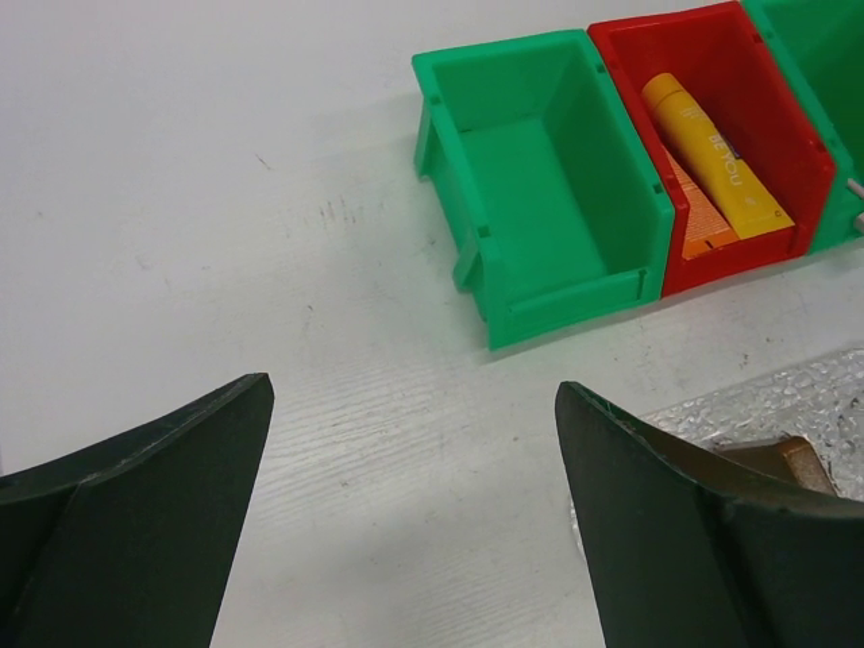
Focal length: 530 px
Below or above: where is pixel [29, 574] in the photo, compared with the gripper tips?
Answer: Below
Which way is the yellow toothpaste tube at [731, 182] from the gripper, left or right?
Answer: Right
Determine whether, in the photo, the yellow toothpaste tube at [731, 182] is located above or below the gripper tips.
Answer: Above
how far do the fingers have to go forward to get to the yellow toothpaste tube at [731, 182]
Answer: ~23.0 cm
